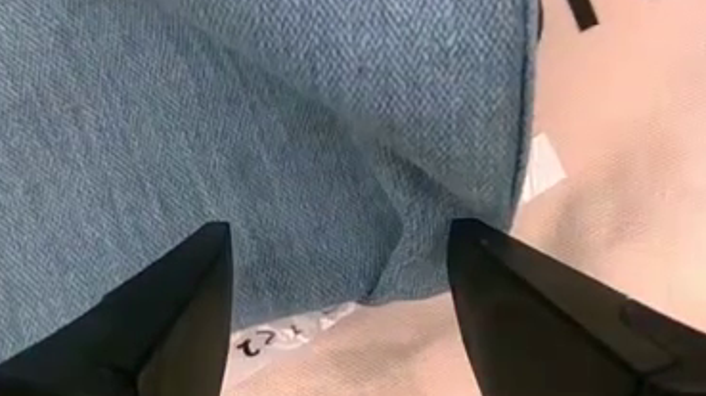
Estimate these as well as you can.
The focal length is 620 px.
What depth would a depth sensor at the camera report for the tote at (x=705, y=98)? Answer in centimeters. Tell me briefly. From the viewpoint of this photo, the tote at (x=705, y=98) is 15.1 cm away.
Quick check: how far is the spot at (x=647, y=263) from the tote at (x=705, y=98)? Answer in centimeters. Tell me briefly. Straight-line distance, the spot at (x=647, y=263) to the tote at (x=705, y=98): 4.0 cm.
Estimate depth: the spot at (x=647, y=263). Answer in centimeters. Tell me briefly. The camera is separated from the spot at (x=647, y=263) by 15.8 cm.
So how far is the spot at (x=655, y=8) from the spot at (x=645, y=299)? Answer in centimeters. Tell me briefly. Measured point to point, the spot at (x=655, y=8) and the spot at (x=645, y=299) are 6.8 cm apart.
